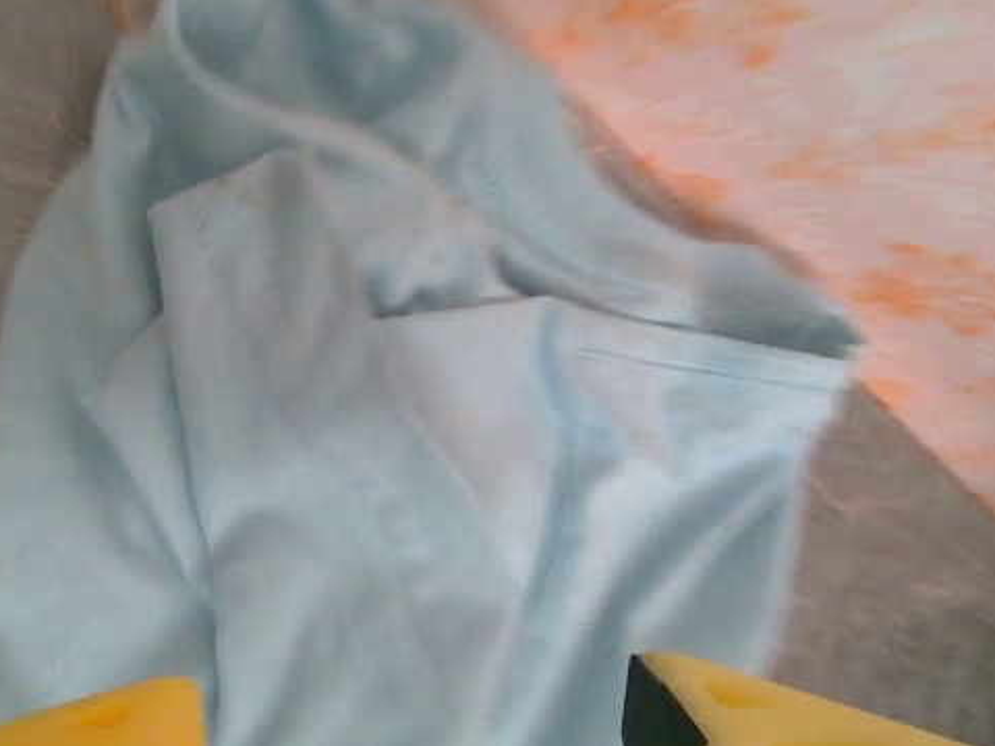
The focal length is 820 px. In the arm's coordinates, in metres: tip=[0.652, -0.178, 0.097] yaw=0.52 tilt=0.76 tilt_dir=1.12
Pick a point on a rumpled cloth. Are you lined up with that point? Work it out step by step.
Rumpled cloth: at (372, 436)
Going straight down, the gripper lands at: (172, 570)
Gap right in the picture ≈ 0.037 m
Gap up in the picture ≈ 0.023 m
Picture right, in the arm's axes = (cos(yaw), sin(yaw)) = (cos(0.52), sin(0.52)) = (0.868, 0.497)
Picture up, in the arm's axes = (-sin(yaw), cos(yaw)) = (-0.497, 0.868)
Move = gap right × picture right + gap up × picture up = 0.037 × (0.868, 0.497) + 0.023 × (-0.497, 0.868) = (0.021, 0.038) m
Target = tip + move = (0.652, -0.178) + (0.021, 0.038) = (0.673, -0.140) m
Length of the move = √(0.021² + 0.038²) = 0.043 m
Lined up (within 0.02 m)? 0.043 ≥ 0.02, so no
